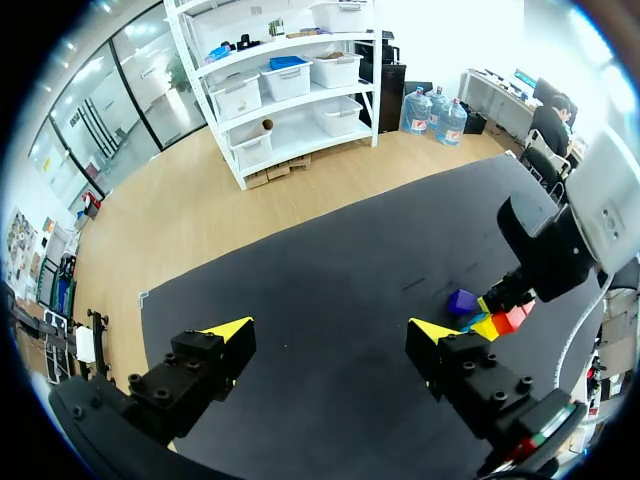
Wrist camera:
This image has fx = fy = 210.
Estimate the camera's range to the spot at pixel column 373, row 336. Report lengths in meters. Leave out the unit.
0.280
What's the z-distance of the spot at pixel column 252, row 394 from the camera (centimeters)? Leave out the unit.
24.3
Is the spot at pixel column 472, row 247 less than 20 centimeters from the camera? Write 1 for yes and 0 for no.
0
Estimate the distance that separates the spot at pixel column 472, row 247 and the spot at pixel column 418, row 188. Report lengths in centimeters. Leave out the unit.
16.7
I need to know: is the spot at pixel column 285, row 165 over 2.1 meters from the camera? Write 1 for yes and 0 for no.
0
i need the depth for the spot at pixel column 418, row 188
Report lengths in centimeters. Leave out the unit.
40.8
